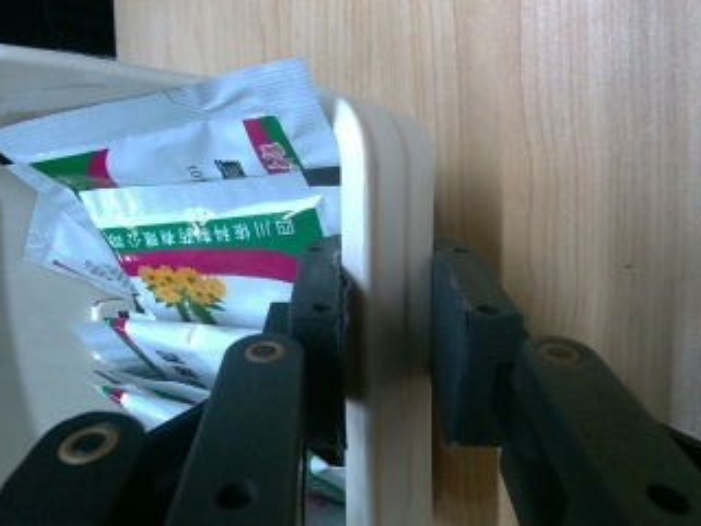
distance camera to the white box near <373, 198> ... 7.9 centimeters
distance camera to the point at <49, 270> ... 17.7 centimeters
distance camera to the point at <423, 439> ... 9.2 centimeters
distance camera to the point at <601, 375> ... 6.5 centimeters
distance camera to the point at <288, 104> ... 7.8 centimeters
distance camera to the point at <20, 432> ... 17.6 centimeters
